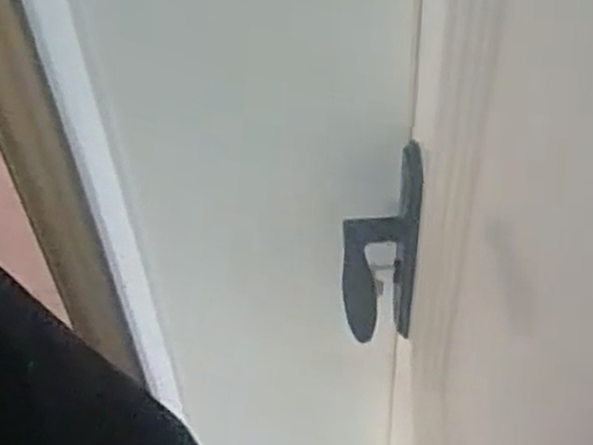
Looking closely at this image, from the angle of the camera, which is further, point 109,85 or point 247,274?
point 247,274

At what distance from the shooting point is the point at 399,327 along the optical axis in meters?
0.76

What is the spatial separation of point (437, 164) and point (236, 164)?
0.18 meters

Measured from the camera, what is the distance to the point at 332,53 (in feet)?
1.95

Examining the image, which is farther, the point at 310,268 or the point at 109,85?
the point at 310,268

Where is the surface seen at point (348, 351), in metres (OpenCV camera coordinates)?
(0.051, 0.127, 0.795)

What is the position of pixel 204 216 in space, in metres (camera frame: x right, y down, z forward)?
(-0.083, -0.005, 0.761)

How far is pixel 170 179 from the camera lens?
739 millimetres

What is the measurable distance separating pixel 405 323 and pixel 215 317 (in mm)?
190

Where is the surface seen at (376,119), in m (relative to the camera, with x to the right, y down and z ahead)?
(0.062, -0.080, 0.637)

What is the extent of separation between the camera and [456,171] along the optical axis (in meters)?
0.64

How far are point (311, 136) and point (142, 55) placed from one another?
14.5 cm

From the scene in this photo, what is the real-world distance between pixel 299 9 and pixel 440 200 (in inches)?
7.77

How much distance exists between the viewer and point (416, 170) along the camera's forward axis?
25.96 inches

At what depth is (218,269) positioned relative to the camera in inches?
31.13

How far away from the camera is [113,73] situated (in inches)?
26.46

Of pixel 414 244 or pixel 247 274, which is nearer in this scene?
pixel 414 244

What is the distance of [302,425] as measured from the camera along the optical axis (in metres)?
0.83

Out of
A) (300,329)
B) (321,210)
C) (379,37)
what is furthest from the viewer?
(300,329)

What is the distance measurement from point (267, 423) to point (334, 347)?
11.4cm

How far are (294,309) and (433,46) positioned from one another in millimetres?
334

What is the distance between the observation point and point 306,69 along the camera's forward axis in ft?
2.03

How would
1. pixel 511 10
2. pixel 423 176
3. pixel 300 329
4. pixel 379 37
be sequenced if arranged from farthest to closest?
pixel 300 329
pixel 423 176
pixel 379 37
pixel 511 10
